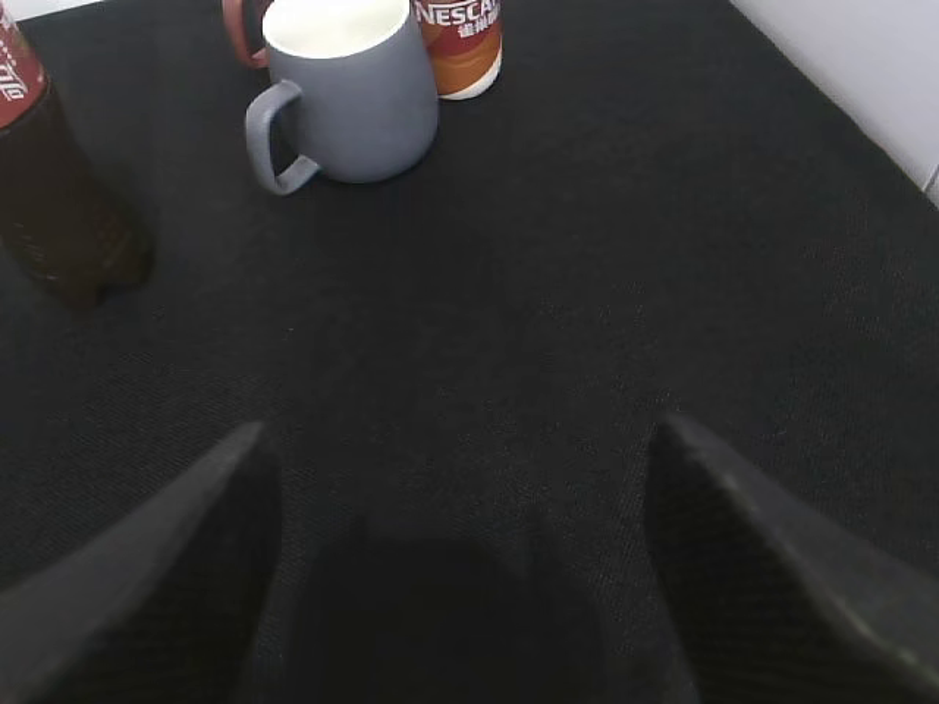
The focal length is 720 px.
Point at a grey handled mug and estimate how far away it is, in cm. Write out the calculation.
Pixel: (354, 91)
Edges: (257, 97), (436, 97)
Apparent size = 436 − 257 = 179 px
Physical size ≈ 5.9 cm
Depth = focal length × physical size / apparent size = 720 × 5.9 / 179 = 23.7 cm
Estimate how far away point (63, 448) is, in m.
0.20
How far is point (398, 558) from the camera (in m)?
0.18
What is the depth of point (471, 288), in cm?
22.2
